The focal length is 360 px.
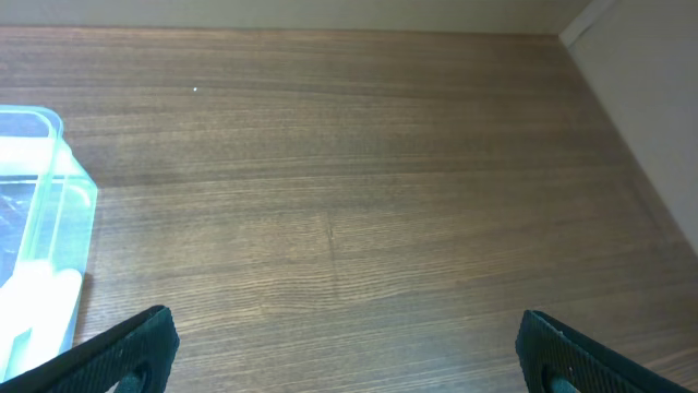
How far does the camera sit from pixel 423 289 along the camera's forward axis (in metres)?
0.371

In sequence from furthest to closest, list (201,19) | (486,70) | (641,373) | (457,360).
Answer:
(486,70), (201,19), (457,360), (641,373)

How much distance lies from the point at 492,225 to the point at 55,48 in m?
0.558

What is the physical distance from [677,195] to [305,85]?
1.782 ft

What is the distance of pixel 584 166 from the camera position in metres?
0.501

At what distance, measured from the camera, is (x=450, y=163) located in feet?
1.489

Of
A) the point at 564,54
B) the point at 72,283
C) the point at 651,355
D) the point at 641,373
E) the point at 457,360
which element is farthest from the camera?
the point at 564,54

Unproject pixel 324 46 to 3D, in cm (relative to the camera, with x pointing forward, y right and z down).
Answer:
(50.1, -3.0, -21.1)

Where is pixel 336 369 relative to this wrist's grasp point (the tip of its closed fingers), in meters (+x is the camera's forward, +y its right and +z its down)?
(0.225, -0.008, 0.123)

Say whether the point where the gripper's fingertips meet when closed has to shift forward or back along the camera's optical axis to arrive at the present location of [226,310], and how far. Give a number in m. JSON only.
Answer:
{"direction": "forward", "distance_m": 0.229}

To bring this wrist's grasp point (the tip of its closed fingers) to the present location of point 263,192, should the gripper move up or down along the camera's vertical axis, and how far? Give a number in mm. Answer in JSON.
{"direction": "up", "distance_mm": 38}

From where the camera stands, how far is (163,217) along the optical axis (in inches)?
13.77

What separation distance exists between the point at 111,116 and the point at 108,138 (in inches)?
1.16

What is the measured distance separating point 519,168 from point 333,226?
27.3 centimetres

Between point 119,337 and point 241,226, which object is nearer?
point 119,337

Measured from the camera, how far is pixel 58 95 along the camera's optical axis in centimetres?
38.6

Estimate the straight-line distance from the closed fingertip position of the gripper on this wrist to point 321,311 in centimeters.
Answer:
25.9

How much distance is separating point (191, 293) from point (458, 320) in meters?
0.264

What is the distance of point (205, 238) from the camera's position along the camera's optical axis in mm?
349

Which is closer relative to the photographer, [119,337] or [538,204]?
[119,337]

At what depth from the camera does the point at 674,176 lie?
498 mm

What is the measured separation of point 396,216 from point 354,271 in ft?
0.268

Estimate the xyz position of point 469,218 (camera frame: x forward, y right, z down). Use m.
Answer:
(0.422, 0.147, 0.028)

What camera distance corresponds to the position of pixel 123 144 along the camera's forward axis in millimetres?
376

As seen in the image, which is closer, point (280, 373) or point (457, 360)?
point (280, 373)

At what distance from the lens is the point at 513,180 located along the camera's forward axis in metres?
0.462

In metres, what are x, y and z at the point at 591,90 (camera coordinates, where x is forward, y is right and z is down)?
(0.584, 0.409, -0.175)
